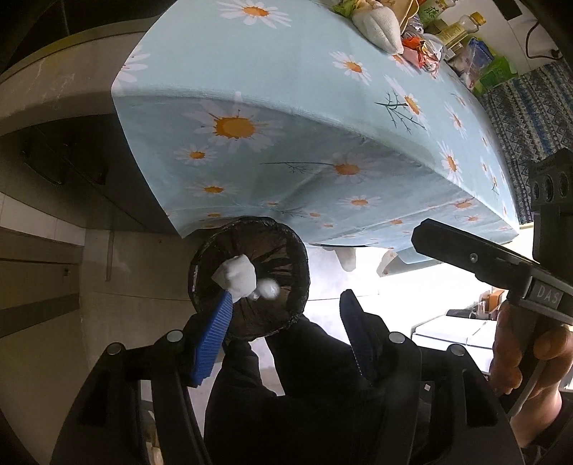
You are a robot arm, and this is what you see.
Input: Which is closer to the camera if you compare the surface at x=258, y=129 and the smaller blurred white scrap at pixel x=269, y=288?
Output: surface at x=258, y=129
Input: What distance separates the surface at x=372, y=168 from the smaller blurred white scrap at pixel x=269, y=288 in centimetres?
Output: 38.3
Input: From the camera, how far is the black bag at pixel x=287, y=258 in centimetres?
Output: 50.0
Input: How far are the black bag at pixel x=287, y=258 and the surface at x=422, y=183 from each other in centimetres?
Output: 35.2
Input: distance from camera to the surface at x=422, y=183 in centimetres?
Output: 19.3
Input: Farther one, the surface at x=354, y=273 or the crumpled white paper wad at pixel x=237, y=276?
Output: surface at x=354, y=273
